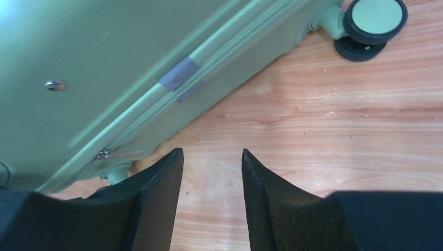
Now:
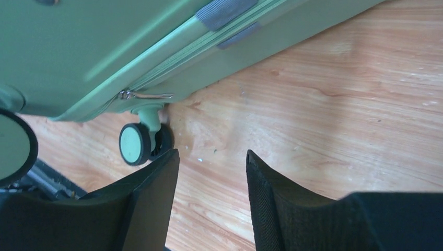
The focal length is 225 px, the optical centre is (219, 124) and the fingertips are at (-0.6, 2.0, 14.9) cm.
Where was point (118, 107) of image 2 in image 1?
[93, 170]
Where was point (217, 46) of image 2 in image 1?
[176, 100]
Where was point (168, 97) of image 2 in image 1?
[138, 153]
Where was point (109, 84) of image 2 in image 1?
[92, 145]
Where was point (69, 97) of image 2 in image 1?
[55, 163]
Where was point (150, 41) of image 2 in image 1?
[125, 105]
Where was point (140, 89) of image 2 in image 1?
[115, 148]
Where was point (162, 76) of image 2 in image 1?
[134, 132]
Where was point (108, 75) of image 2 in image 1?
[91, 138]
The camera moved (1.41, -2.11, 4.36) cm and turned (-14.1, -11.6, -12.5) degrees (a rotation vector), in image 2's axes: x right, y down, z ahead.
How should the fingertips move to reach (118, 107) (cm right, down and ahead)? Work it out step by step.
In image 1: (93, 170)
Lens distortion: small
Without the rotation = (93, 170) rotated by (14.1, 11.6, 12.5) degrees = (147, 92)
Disparity in x = 147 - 118 = 29 px
Pixels from centre = 147 - 219 = -72 px
Depth = (focal length × move right - pixels from centre × move ahead) / disparity = (225 × 1.41 - (-72) × 4.36) / 29 = (317.25 - (-313.92)) / 29 = 631.17 / 29 = 21.8 cm
Right of the camera = (x - centre x) × depth / focal length = (118 - 219) × 21.8 / 225 = -9.8 cm
Down from the camera = (y - centre y) × depth / focal length = (107 - 124) × 21.8 / 225 = -1.6 cm
From the fingertips = (right, down, depth) - fingertips = (-9.8, -1.6, 21.8) - (-0.6, 2.0, 14.9) = (-9.2, -3.6, 6.9) cm
Is that point where the fingertips would close? no
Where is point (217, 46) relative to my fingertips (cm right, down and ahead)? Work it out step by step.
In image 1: (176, 100)
Lens distortion: small
Without the rotation = (176, 100) rotated by (14.1, 11.6, 12.5) degrees = (233, 38)
Disparity in x = 233 - 217 = 16 px
Pixels from centre = 233 - 219 = 14 px
Depth = (focal length × move right - pixels from centre × move ahead) / disparity = (225 × 1.41 - 14 × 4.36) / 16 = (317.25 - 61.04) / 16 = 256.21 / 16 = 16.0 cm
Right of the camera = (x - centre x) × depth / focal length = (217 - 219) × 16.0 / 225 = -0.1 cm
Down from the camera = (y - centre y) × depth / focal length = (46 - 124) × 16.0 / 225 = -5.5 cm
From the fingertips = (right, down, depth) - fingertips = (-0.1, -5.5, 16.0) - (-0.6, 2.0, 14.9) = (0.5, -7.5, 1.1) cm
Is that point where the fingertips would close? no
